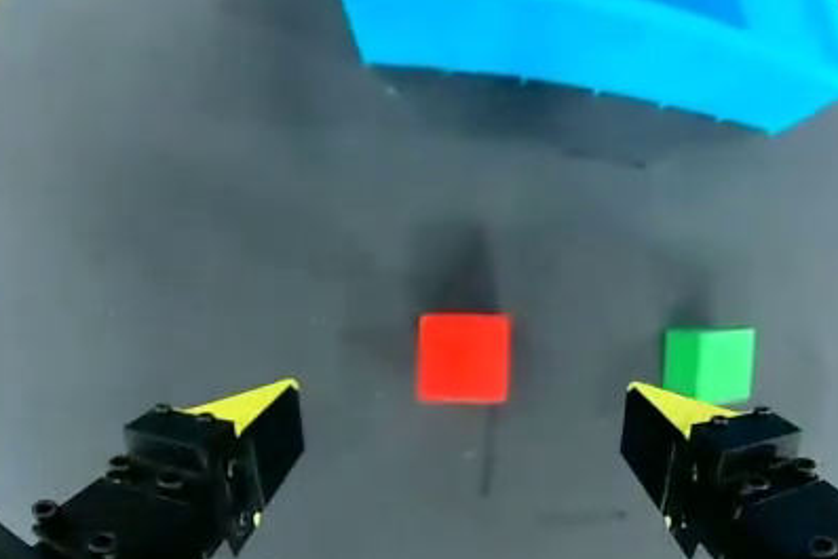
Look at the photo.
If the robot was trying to centre the small green cube located at (708, 361), did its aim overshoot to the left? yes
Sweeping across the picture rightward, which of the small green cube located at (708, 361) or the red cube located at (465, 347) gets touched last? the small green cube
